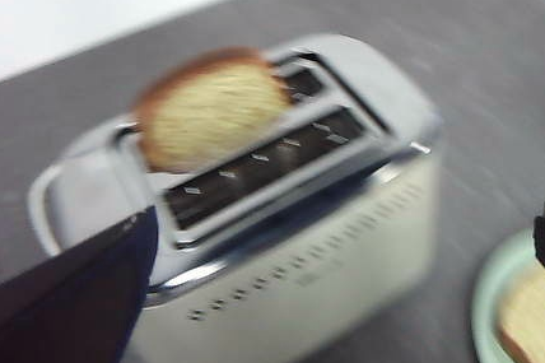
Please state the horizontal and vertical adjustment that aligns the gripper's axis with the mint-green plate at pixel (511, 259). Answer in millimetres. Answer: The gripper should go 142 mm right and 232 mm down.
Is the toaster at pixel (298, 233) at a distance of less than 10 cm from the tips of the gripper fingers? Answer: no
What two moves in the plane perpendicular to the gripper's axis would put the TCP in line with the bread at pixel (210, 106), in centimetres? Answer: To line the gripper up with the bread at pixel (210, 106) in its own frame, it should move 9.4 cm left and 6.6 cm down.
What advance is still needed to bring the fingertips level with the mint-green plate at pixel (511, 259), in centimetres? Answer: Roughly 31.5 cm ahead of the tips.
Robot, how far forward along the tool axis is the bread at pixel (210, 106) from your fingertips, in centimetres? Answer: 25.2 cm in the pointing direction.
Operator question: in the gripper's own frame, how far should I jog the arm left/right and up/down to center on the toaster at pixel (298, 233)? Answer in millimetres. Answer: The alignment correction needed for the toaster at pixel (298, 233) in the tool frame is 31 mm left and 125 mm down.
